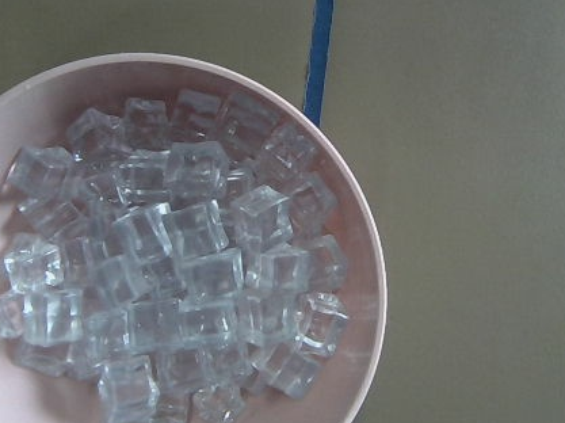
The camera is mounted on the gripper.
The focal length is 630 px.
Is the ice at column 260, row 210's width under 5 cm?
Yes.

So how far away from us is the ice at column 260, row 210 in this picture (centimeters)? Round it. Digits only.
29

